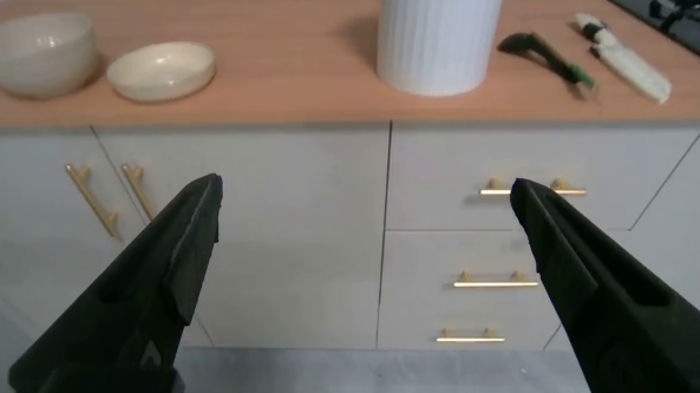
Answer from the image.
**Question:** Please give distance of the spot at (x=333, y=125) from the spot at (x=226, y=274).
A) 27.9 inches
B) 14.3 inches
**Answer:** B)

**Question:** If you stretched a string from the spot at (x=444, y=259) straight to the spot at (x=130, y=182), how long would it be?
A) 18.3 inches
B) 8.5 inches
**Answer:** A)

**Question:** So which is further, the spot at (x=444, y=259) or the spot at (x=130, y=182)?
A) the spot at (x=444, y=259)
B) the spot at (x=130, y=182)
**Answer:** A)

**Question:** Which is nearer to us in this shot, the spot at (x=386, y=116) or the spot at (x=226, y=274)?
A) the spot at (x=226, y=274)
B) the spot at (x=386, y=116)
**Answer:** B)

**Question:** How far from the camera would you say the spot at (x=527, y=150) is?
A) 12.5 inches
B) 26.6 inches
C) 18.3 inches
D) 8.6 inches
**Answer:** C)

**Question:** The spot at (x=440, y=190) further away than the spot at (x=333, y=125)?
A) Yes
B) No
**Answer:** A)

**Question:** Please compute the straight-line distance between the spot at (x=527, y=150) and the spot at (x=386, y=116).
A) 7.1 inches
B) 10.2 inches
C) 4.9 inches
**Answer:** A)

